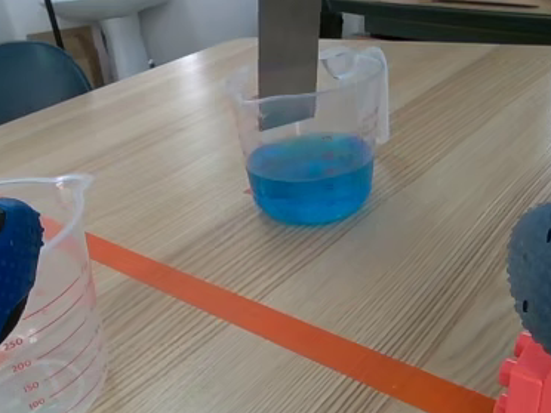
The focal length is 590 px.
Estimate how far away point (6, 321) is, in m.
0.10
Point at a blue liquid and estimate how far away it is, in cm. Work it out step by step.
Location: (311, 179)
Edge pixels: (249, 179), (372, 179)
Apparent size = 372 - 249 = 123 px
Physical size ≈ 7.5 cm
Distance = focal length × physical size / apparent size = 590 × 7.5 / 123 = 36.0 cm
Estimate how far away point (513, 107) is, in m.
0.49
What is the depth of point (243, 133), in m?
0.34
